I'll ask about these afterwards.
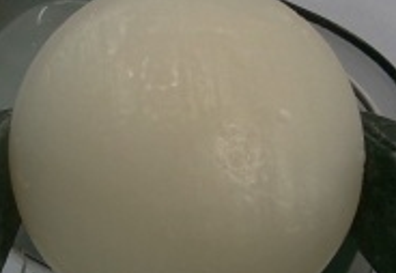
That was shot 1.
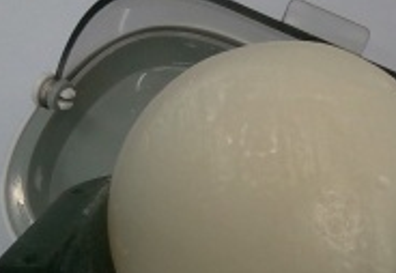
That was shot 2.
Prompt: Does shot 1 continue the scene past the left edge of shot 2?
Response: no

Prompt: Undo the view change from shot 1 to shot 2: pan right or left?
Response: right

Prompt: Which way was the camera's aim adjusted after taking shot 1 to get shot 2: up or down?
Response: up

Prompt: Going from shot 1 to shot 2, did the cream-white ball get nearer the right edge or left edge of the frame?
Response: right edge

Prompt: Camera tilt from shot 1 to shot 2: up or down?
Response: up

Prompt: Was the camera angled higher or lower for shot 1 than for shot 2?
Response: lower

